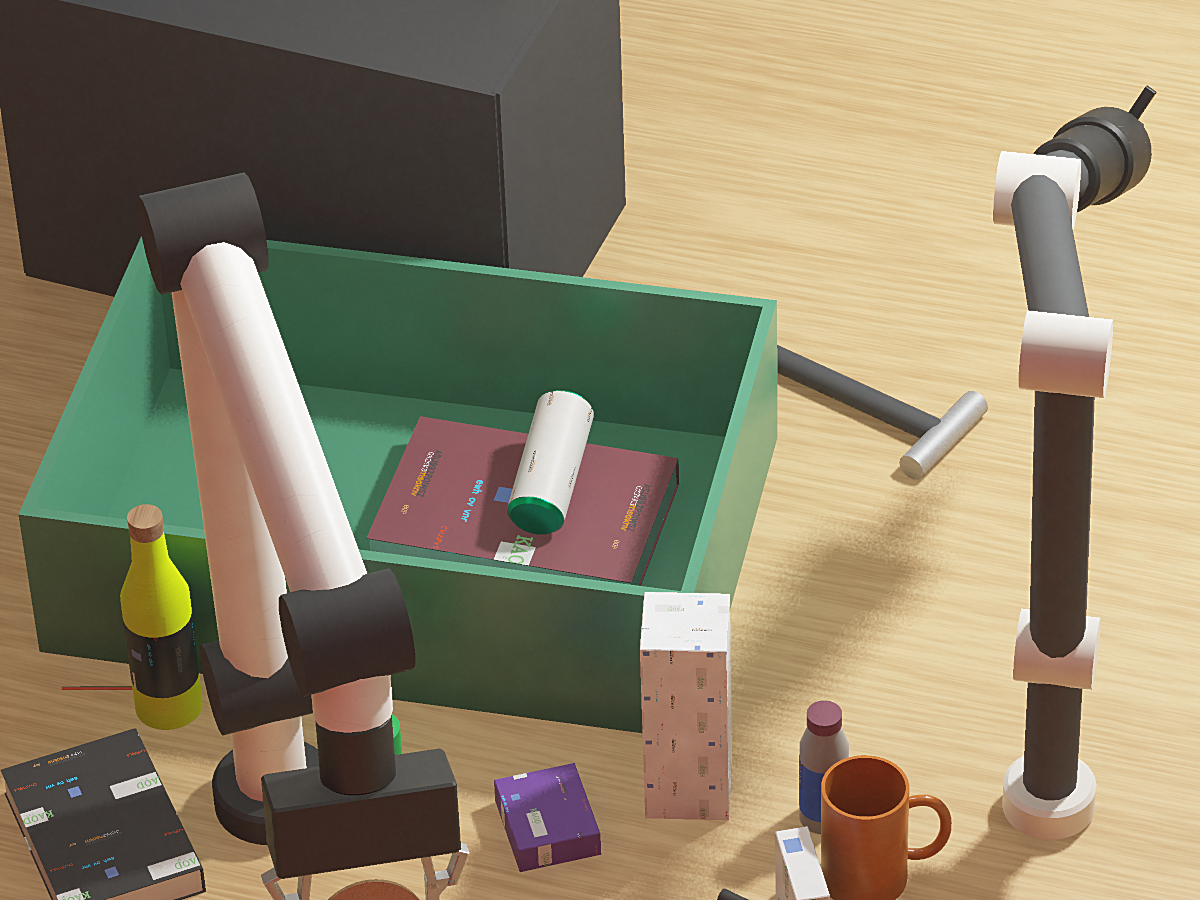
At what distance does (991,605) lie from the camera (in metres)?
4.232

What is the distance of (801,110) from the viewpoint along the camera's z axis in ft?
15.637

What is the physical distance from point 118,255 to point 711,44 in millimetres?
697

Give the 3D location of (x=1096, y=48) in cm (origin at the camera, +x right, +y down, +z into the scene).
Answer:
(51.0, -41.3, 482.8)

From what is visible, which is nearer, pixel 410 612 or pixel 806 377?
pixel 410 612

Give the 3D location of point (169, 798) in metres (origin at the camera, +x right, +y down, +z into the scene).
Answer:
(-0.371, 0.300, 4.045)

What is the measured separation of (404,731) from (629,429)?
1.425ft

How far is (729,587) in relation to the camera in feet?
13.833

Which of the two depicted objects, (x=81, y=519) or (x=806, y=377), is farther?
(x=806, y=377)

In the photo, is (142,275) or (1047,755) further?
(142,275)

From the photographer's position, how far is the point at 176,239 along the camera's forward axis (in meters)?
3.648

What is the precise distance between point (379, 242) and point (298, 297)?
0.092 metres

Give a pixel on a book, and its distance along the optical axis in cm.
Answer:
(474, 491), 430.9 cm

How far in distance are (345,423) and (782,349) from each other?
42.0 cm

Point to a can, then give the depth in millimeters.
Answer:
(550, 462), 4249 millimeters

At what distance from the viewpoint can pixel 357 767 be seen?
3578 millimetres

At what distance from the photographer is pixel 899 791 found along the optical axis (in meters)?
3.946

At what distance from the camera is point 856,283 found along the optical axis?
456.5 cm

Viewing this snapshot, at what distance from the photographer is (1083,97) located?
15.646ft
